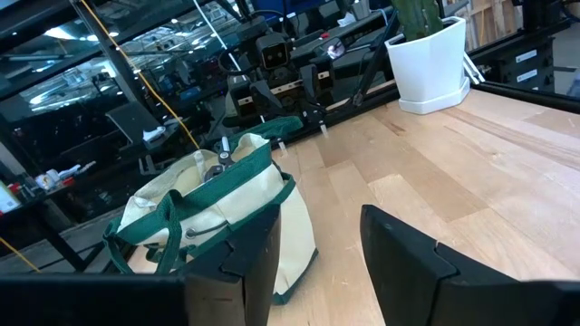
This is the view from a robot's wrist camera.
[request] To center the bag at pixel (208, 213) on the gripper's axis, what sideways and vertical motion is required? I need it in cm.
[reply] left: 8.6 cm and down: 7.5 cm
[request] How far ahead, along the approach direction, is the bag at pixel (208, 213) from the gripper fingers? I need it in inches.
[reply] 5.4 in
